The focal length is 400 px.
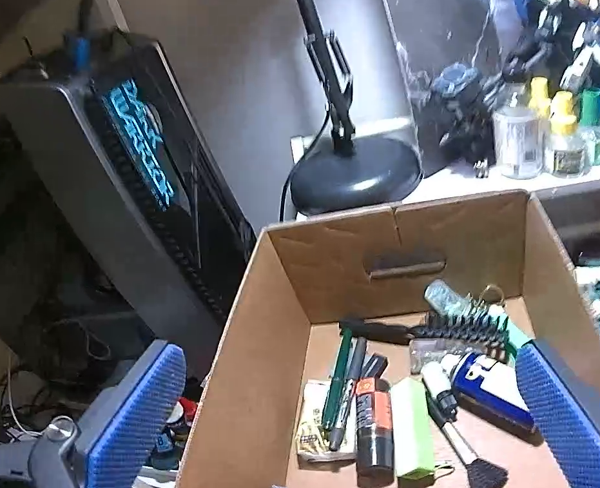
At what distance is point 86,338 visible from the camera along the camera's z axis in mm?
685

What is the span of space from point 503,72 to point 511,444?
13.59 inches

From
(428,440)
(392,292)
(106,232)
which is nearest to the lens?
(428,440)

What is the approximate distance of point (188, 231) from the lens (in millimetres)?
407

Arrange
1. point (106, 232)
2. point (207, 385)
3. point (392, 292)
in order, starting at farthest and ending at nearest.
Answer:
point (392, 292) > point (106, 232) > point (207, 385)

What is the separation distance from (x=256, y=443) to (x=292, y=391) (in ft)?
0.333

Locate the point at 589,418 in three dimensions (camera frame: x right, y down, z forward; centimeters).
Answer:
(6.0, 3.9, 6.3)

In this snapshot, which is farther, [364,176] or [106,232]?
[364,176]

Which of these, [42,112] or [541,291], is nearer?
[42,112]

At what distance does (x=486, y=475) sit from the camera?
0.266 m

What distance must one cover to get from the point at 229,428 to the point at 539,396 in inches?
9.57

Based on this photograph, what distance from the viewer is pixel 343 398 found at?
1.183 feet

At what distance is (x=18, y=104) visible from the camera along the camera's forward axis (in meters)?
0.270

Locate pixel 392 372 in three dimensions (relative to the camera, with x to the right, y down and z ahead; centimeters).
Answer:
(9.5, 13.7, 39.8)

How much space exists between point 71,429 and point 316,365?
15.31 inches

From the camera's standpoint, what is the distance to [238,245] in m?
0.481

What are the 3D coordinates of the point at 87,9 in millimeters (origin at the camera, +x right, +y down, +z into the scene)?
(-201, -207, 278)

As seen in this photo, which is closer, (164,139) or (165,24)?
(164,139)

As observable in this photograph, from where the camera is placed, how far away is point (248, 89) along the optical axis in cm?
50.4

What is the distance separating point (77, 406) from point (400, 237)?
686mm

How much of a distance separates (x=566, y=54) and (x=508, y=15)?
0.293 feet

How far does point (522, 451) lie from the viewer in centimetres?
27.7

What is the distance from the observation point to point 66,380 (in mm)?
669
